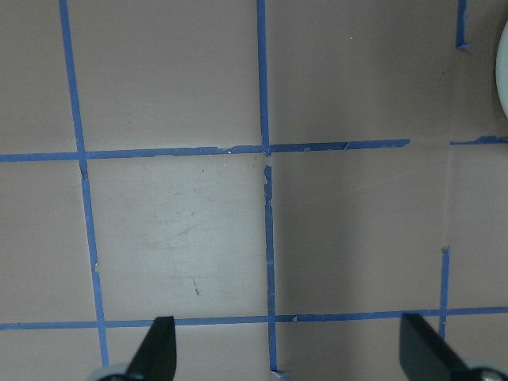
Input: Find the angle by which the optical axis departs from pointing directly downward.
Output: approximately 10°
